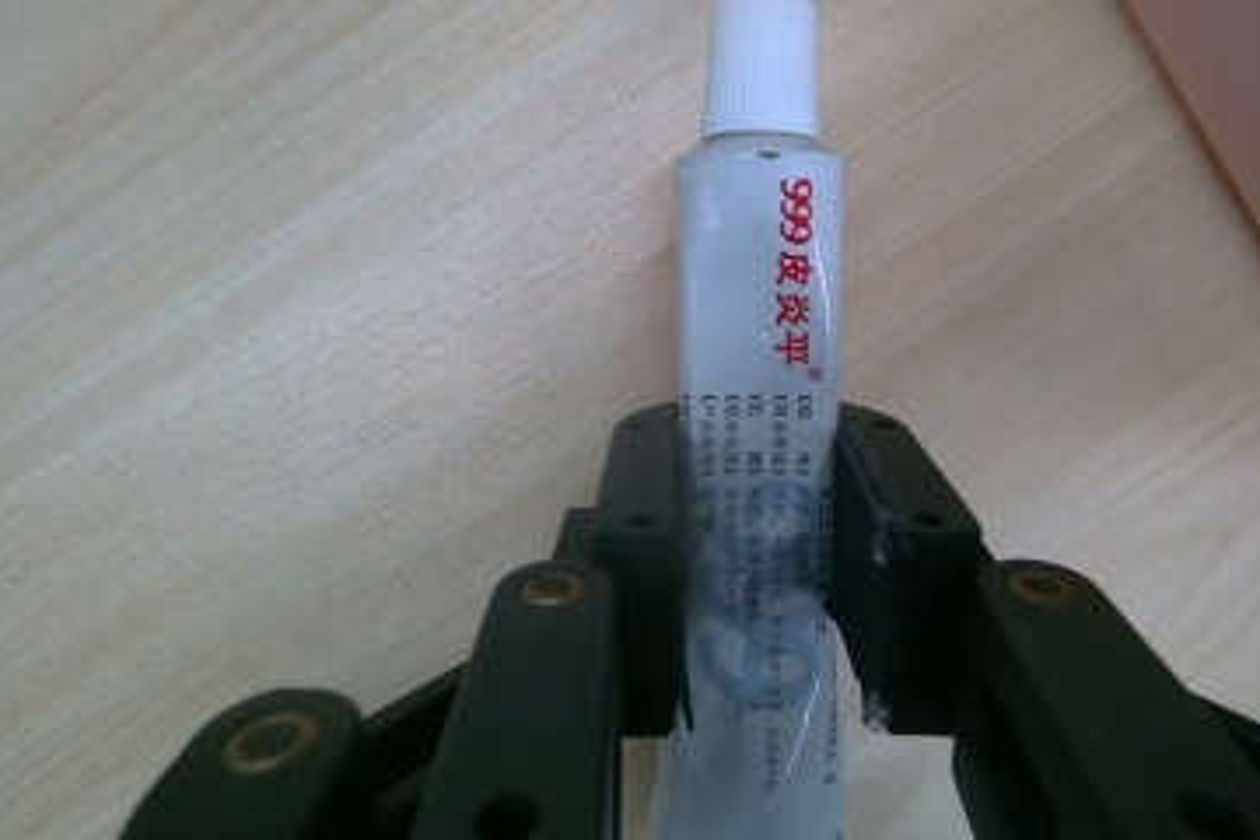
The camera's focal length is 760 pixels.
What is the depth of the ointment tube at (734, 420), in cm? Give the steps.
Actual size ≈ 1.9 cm
Edges: (680, 420), (834, 420)
Size in the image = 834 − 680 = 154 px
Distance from the camera = focal length × actual size ÷ size in the image = 760 × 1.9 ÷ 154 = 9.4 cm
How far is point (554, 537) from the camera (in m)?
0.122
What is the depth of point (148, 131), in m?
0.110
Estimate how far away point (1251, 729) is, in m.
0.064
